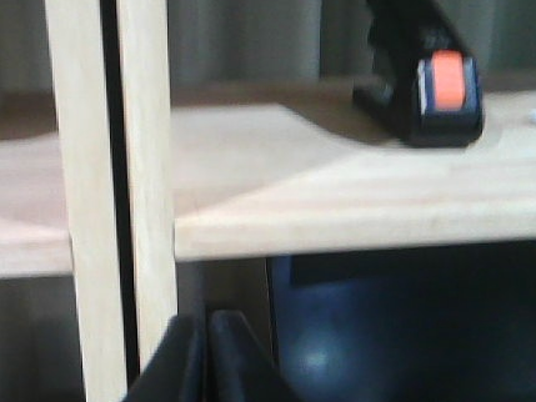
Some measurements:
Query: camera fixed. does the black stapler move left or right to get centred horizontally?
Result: left
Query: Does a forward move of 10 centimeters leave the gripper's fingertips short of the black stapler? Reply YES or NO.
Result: YES
